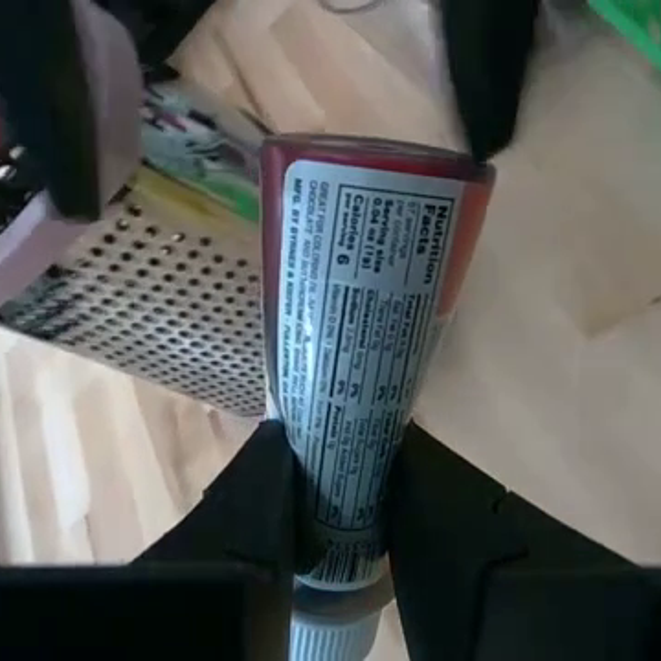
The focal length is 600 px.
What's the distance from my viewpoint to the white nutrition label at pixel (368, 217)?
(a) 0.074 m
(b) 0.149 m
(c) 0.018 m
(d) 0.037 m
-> a
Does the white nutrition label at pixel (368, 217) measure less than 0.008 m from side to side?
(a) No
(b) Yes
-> a
